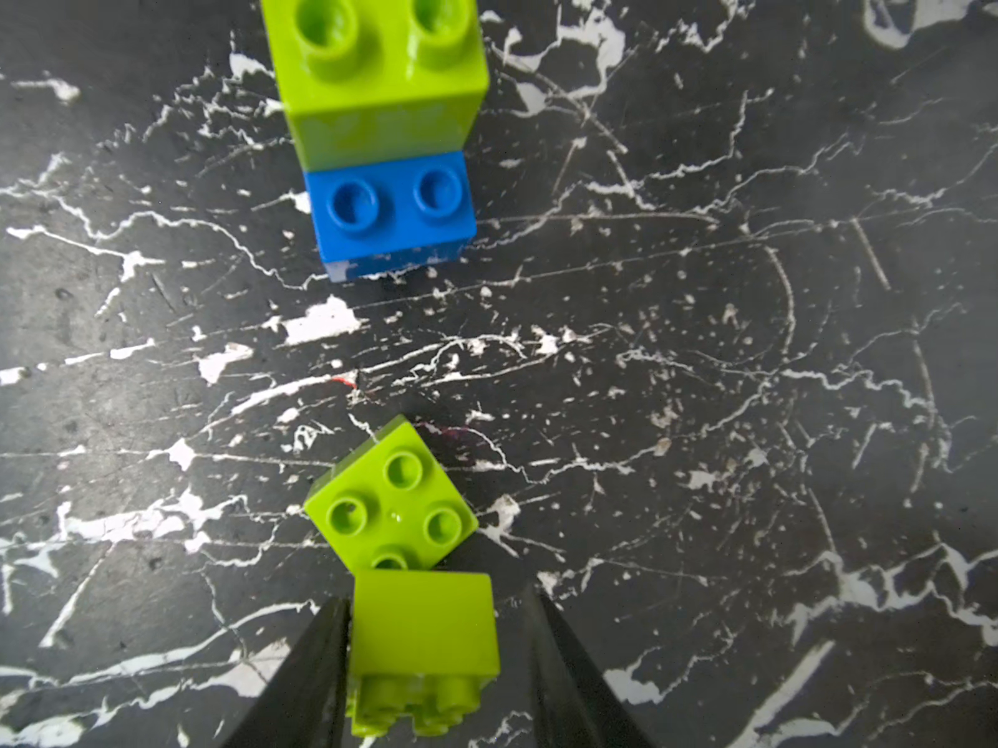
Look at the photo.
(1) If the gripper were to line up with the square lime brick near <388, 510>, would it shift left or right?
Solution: left
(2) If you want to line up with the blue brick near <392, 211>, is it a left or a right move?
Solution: left
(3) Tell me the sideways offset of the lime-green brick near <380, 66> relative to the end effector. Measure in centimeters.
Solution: 1.0cm to the left
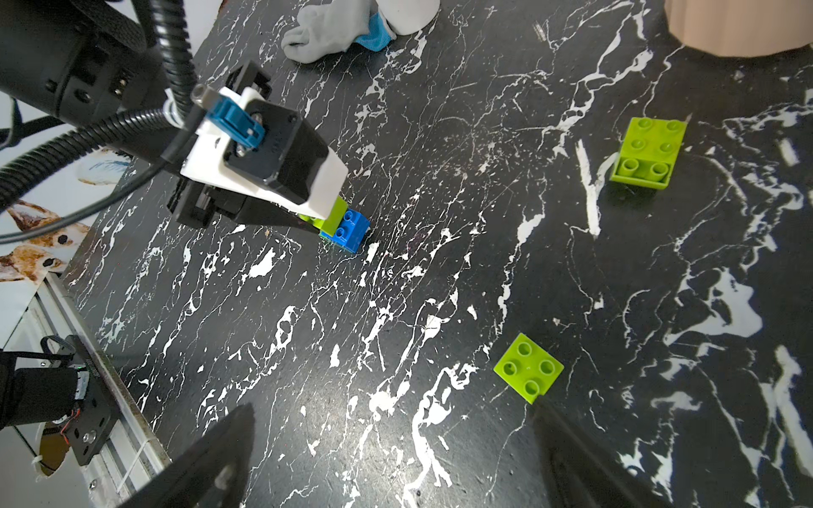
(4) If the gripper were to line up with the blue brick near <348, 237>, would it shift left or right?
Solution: left
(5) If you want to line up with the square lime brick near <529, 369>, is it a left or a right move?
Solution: right
